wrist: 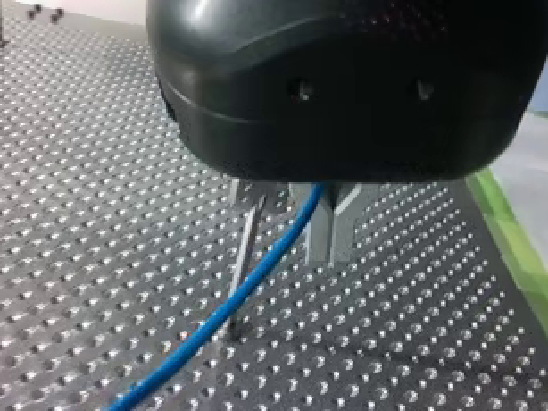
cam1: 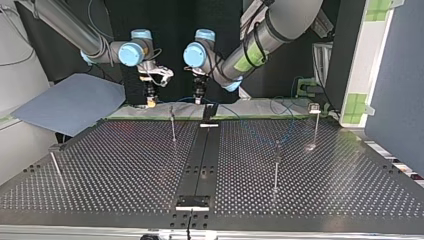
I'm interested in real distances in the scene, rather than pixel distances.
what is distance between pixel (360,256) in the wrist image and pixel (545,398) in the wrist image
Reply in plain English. distance from pixel (360,256) in the wrist image to pixel (545,398) in the wrist image is roughly 17.0 cm
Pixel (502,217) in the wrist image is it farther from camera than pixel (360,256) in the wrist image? Yes.
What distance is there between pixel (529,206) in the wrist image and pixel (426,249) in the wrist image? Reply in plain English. The 3D distance between pixel (529,206) in the wrist image and pixel (426,249) in the wrist image comes to 19.2 cm.
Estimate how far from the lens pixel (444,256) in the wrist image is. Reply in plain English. The depth of pixel (444,256) in the wrist image is 48.2 cm.
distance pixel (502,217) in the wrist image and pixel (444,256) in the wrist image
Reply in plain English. Going straight from pixel (502,217) in the wrist image to pixel (444,256) in the wrist image covers 12.3 cm.
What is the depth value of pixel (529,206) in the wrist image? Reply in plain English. The distance between the lens and pixel (529,206) in the wrist image is 60.3 cm.
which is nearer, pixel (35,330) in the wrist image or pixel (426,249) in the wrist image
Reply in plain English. Comparing pixel (35,330) in the wrist image with pixel (426,249) in the wrist image, the nearer to the camera is pixel (35,330) in the wrist image.
